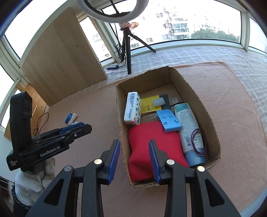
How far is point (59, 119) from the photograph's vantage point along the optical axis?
1.440ft

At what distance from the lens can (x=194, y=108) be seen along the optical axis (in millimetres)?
204

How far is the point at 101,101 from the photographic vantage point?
0.373 m

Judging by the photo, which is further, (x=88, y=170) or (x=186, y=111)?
(x=186, y=111)

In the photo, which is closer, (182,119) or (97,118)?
(182,119)

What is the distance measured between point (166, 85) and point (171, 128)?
0.538ft

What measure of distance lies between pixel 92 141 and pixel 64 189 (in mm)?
270

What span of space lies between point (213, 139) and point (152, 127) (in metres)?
0.127

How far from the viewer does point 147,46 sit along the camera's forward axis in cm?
39.6

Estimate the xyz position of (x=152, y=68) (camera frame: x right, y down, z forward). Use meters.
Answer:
(0.073, -0.187, 0.376)

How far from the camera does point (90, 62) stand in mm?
382

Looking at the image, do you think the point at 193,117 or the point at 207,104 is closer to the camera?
the point at 193,117

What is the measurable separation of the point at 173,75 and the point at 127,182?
302 millimetres

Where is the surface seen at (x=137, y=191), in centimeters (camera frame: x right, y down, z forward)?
(0.7, 17.0, 18.7)

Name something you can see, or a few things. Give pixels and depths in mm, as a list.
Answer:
- red pouch (141, 147): 178 mm
- wooden panel (63, 63): 366 mm
- white lotion tube (188, 126): 188 mm
- blue plastic stand (168, 120): 211 mm
- tissue pack (132, 108): 226 mm
- yellow card (149, 104): 279 mm

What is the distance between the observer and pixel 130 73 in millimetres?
401

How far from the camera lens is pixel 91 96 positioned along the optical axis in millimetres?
416

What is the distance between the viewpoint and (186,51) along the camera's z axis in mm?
376
